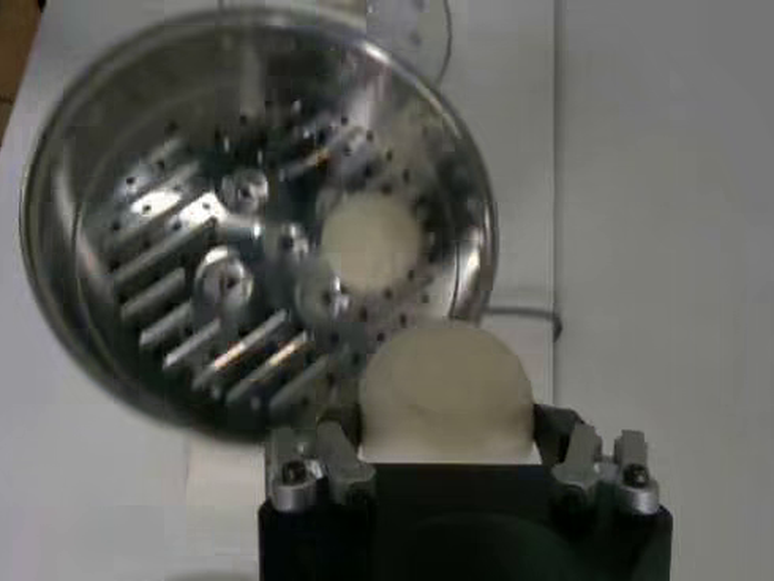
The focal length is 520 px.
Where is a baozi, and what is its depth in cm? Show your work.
Position in the image: (441, 395)
Edge pixels: (359, 393), (531, 393)
Size in the image = 531 - 359 = 172 px
Actual size ≈ 7.7 cm
Distance = focal length * actual size / size in the image = 520 * 7.7 / 172 = 23.3 cm
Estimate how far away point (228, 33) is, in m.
0.369
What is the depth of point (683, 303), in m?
0.674
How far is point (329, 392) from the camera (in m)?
0.389
